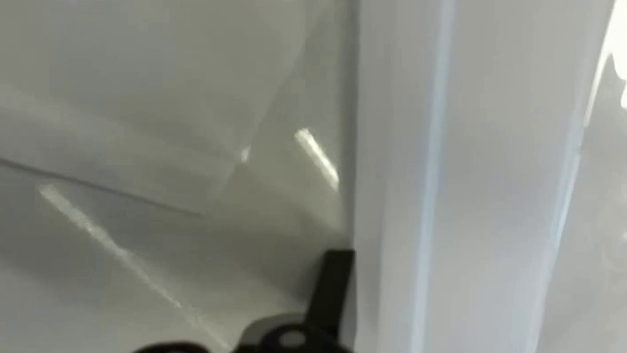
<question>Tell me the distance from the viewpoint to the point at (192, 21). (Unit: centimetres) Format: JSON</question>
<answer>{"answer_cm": 12.4}</answer>
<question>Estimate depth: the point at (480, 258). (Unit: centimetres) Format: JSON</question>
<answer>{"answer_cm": 17.1}</answer>
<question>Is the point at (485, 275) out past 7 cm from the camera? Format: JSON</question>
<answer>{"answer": true}</answer>
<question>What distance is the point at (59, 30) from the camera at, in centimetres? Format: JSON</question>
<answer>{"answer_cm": 11.9}</answer>
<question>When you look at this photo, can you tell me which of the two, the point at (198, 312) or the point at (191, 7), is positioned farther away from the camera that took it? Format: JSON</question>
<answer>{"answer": "point at (198, 312)"}</answer>
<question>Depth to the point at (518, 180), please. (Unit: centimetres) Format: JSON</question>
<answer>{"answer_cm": 16.2}</answer>
